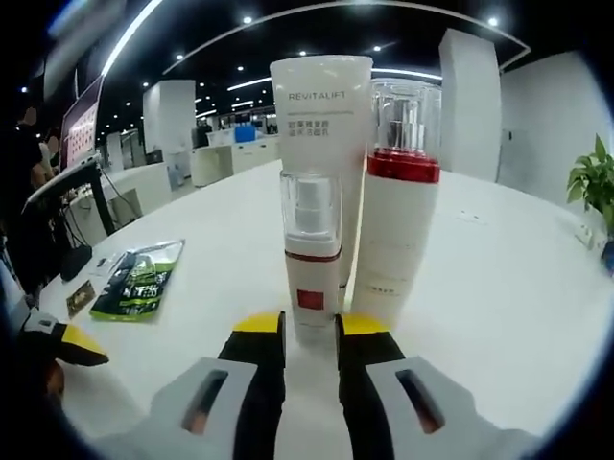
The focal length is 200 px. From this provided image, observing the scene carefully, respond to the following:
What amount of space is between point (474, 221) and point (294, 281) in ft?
1.314

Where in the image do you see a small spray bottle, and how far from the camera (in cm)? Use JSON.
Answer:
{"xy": [311, 254], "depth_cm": 9.5}

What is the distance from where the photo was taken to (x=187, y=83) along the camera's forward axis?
3.244 meters

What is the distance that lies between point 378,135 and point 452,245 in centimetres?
24.7

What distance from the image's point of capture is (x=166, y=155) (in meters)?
3.382

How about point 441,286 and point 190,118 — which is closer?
point 441,286

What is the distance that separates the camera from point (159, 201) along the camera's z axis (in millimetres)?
1532

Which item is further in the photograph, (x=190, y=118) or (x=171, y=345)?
(x=190, y=118)

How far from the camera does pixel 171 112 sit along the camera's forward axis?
3.166 metres

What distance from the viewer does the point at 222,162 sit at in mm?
3155

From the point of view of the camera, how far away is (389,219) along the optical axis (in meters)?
0.097

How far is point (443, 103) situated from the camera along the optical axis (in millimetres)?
2113

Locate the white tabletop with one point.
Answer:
(518, 287)

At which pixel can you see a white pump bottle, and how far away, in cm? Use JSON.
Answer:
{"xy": [398, 206], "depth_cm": 9.2}

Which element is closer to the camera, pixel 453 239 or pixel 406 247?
pixel 406 247

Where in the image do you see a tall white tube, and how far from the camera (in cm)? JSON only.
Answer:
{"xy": [320, 116], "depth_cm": 9.7}

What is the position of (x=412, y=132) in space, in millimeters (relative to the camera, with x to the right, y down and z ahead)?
(48, -44, 80)

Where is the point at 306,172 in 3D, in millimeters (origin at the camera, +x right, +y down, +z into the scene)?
(-2, -30, 112)

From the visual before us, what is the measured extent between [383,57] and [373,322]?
4.950 m

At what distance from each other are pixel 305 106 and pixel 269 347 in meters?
0.119

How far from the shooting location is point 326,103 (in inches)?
3.69
